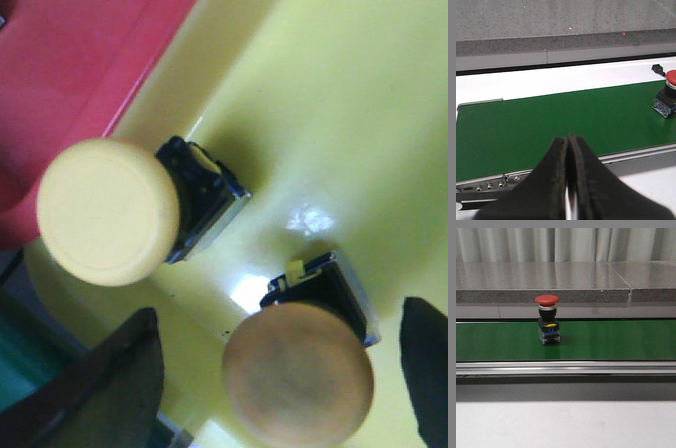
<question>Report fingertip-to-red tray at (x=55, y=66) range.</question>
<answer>6.3 inches</answer>
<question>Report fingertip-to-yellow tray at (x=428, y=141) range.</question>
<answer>3.9 inches</answer>
